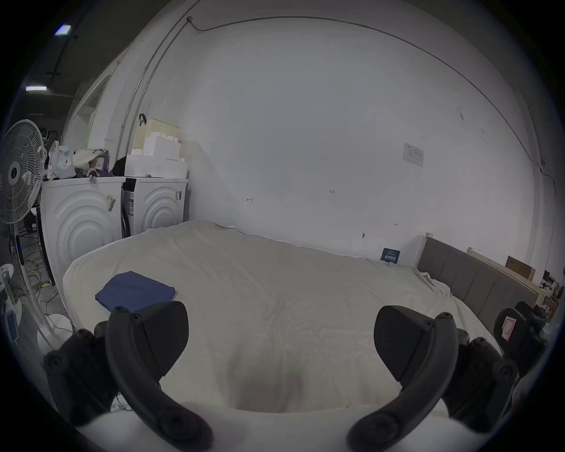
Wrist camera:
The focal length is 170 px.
**Which object has the greater depth, point (353, 351) or point (335, 84)?
[A] point (335, 84)
[B] point (353, 351)**
A

**what's the real distance point (278, 248) to point (335, 84)
[A] 285.4 centimeters
[B] 552.3 centimeters
[C] 147.5 centimeters**
C

**Point (197, 111) is how far from the camera?
[A] 129.2 centimeters
[B] 277.7 centimeters
[C] 60.1 centimeters
[D] 596.6 centimeters**
A

**Let me know the depth of point (278, 248).
[A] 39.4 centimeters
[B] 108.3 centimeters
[C] 179.5 centimeters
[D] 65.3 centimeters**
B

**Camera-to-point (357, 337) range?
[A] 20.7 centimeters
[B] 41.9 centimeters**
B

**If you stretched a string from point (417, 196) straight to point (353, 351), how long would it be?
[A] 487.1 centimeters
[B] 137.1 centimeters
[C] 258.4 centimeters**
B

**Any idea how far point (357, 337) is from point (197, 111)?
[A] 350.7 centimeters
[B] 207.7 centimeters**
B

**What is the depth value of point (417, 196)?
[A] 53.9 centimeters
[B] 112.1 centimeters
[C] 233.2 centimeters
[D] 25.9 centimeters**
B

